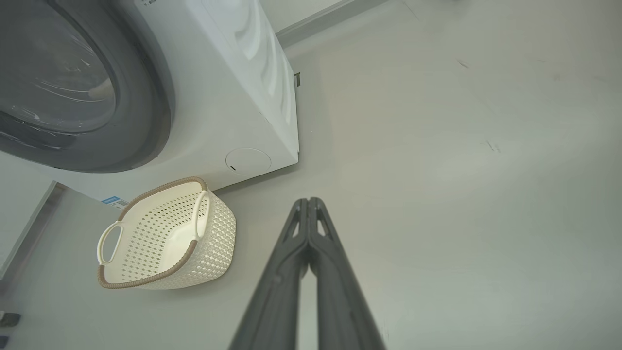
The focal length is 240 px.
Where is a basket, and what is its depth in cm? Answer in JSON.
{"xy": [173, 249], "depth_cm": 65.4}
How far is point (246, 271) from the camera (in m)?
0.53
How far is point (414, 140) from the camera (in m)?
0.54
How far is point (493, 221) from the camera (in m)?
0.40
